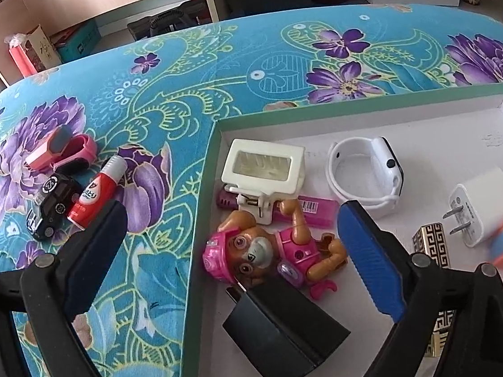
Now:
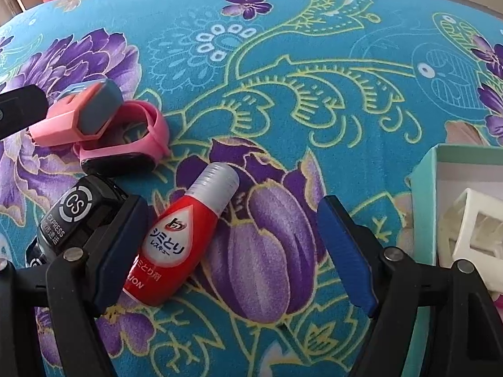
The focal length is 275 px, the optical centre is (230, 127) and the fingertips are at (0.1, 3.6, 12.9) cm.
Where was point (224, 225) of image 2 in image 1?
[121, 187]
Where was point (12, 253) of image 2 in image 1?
[19, 228]
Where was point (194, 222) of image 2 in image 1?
[101, 183]
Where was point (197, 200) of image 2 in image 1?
[103, 173]
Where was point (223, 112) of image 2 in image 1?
[124, 132]
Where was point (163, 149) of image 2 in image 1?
[92, 155]
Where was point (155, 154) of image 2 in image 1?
[88, 158]
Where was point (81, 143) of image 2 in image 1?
[52, 159]
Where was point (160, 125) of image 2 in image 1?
[90, 143]
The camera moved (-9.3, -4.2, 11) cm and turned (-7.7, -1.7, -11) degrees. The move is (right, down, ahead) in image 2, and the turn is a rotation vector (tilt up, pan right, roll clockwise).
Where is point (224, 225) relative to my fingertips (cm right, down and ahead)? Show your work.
In image 1: (121, 187)
Lens distortion: too large to triangulate
Depth ≈ 12.5 cm
Right of the camera ≈ -0.3 cm
Down from the camera ≈ 4.7 cm
Offset = (right, down, depth) − fingertips = (-0.3, 4.7, 12.5) − (0.1, 3.6, 12.9) = (-0.4, 1.1, -0.4) cm
Between the fingers? yes
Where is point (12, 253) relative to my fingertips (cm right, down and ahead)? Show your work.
In image 1: (19, 228)
Lens distortion: too large to triangulate
Depth ≈ 11.5 cm
Right of the camera ≈ -13.3 cm
Down from the camera ≈ 7.7 cm
Offset = (right, down, depth) − fingertips = (-13.3, 7.7, 11.5) − (0.1, 3.6, 12.9) = (-13.4, 4.1, -1.4) cm
Between the fingers? no
